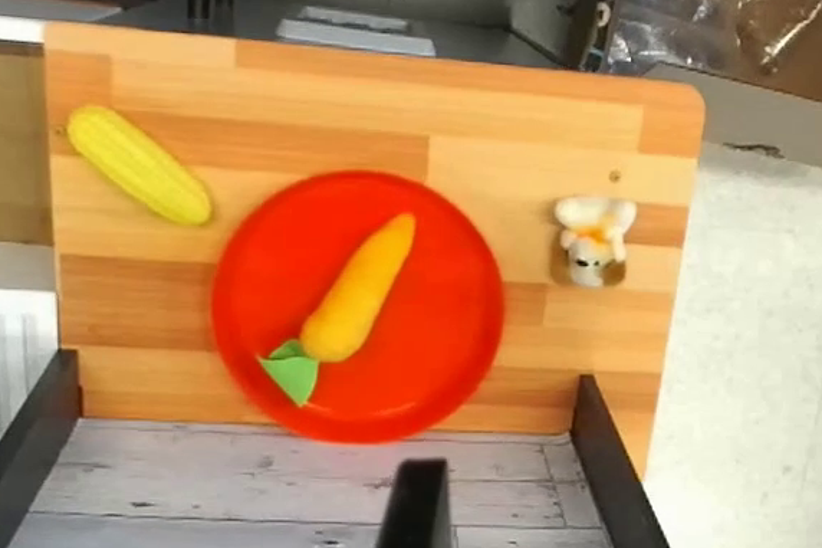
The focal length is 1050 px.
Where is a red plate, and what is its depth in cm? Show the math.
Position in the image: (411, 377)
Endpoints: (213, 307), (503, 307)
Apparent size = 503 - 213 = 290 px
True size ~ 18.0 cm
Depth = focal length * true size / apparent size = 1050 * 18.0 / 290 = 65.2 cm
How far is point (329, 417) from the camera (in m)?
0.68
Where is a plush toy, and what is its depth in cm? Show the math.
Position in the image: (597, 219)
Endpoints: (595, 197), (595, 286)
Apparent size = 286 - 197 = 89 px
True size ~ 5.4 cm
Depth = focal length * true size / apparent size = 1050 * 5.4 / 89 = 63.7 cm
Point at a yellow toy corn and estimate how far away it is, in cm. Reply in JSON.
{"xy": [124, 154], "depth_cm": 59.7}
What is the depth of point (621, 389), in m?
0.72
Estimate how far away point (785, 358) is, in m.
1.33
